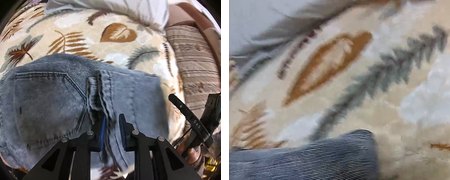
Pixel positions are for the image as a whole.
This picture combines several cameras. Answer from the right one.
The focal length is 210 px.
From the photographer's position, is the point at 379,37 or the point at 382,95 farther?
the point at 379,37

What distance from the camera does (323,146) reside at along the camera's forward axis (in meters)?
0.162

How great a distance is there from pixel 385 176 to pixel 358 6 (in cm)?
35.8

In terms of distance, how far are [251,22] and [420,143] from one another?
47.2 cm

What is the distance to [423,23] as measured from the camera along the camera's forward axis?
0.274 metres

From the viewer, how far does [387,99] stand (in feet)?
0.693

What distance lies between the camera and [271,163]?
0.176m

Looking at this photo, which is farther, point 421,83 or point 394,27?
point 394,27

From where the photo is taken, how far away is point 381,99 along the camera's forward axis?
21.6 cm

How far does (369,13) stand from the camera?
1.250 ft

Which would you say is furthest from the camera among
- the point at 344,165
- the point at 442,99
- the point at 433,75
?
the point at 433,75

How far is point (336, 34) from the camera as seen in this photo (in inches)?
14.91

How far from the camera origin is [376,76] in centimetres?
24.5

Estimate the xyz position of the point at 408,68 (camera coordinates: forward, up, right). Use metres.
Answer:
(0.227, 0.026, 0.078)

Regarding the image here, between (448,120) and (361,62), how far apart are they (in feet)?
0.511

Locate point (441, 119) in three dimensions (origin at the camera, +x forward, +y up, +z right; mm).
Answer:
(159, -23, 87)

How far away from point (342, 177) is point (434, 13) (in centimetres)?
27.3
